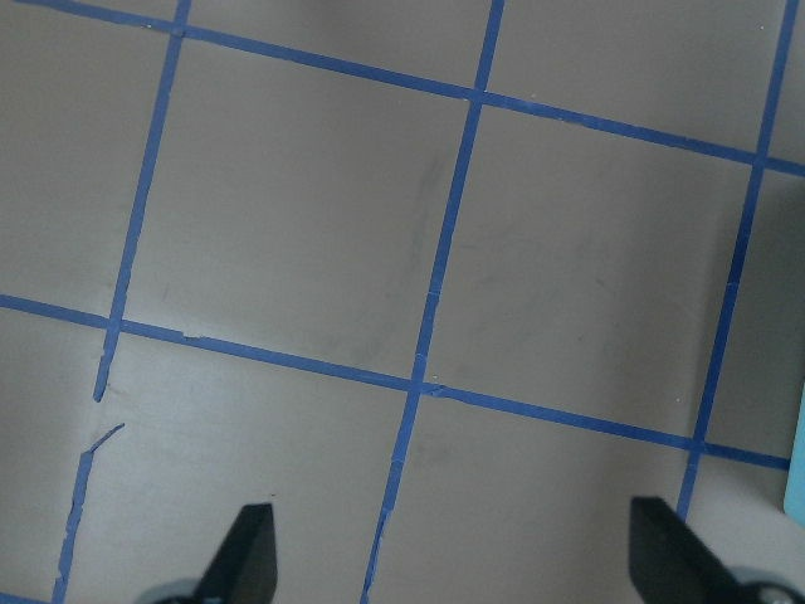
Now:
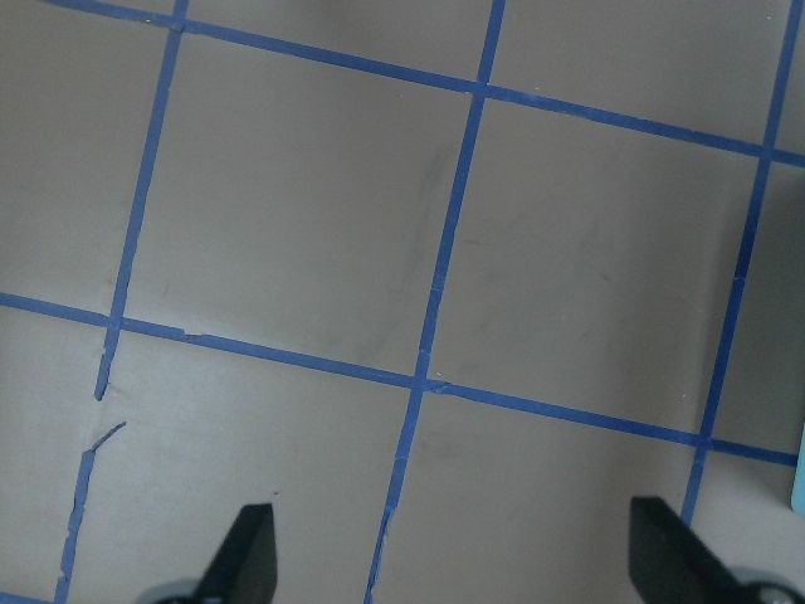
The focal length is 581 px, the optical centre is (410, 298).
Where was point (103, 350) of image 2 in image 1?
[102, 352]
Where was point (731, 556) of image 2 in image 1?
[728, 557]
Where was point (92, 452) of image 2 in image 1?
[90, 453]
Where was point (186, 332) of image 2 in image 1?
[185, 335]
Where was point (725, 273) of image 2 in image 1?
[718, 279]
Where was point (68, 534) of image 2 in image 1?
[66, 534]
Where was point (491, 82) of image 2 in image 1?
[488, 89]
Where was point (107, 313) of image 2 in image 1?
[106, 315]
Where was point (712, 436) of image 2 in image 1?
[706, 439]
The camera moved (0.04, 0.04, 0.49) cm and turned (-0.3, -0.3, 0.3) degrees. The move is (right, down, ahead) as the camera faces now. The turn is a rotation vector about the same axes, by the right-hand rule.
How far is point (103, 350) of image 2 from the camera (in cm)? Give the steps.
Same point in image 1: (102, 352)
Lens distortion: small
Without the rotation = (102, 352) rotated by (0.3, 0.3, -0.3) degrees = (106, 350)
Parallax in x = 106 - 103 = 3 px, too small to triangulate
Estimated depth ≈ 46.1 cm
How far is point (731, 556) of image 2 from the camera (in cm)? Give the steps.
Same point in image 1: (728, 557)
Lens distortion: small
Without the rotation = (728, 557) rotated by (0.3, 0.3, -0.3) degrees = (733, 552)
Parallax in y = 552 - 556 = -4 px, too small to triangulate
Estimated depth ≈ 47.7 cm
